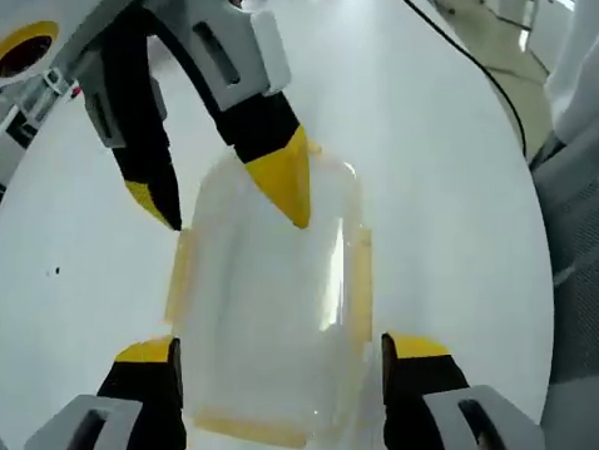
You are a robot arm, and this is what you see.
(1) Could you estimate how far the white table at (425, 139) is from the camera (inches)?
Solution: 9.8 inches
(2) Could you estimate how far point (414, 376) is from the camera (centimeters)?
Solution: 7.2 centimeters
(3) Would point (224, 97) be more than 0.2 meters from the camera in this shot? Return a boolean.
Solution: false
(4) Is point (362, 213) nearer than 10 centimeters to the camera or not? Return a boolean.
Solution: false
